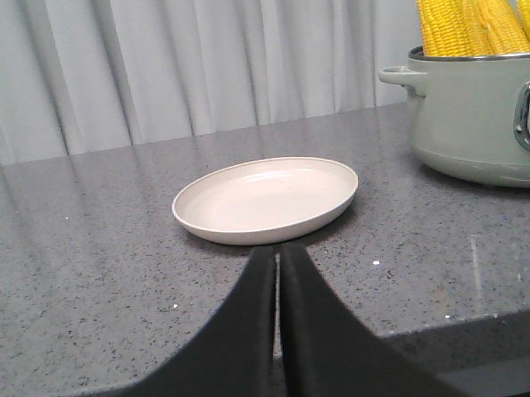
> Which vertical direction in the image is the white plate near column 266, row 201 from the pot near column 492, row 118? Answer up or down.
down
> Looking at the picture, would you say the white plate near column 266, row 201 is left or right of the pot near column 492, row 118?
left
